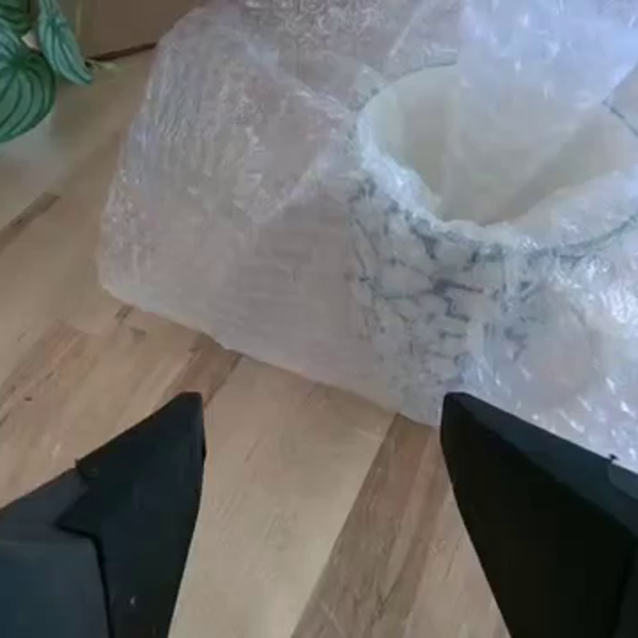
How far away from the fingertips is the bubble wrap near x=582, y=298? Report lengths in inches.
Answer:
Around 3.3in.
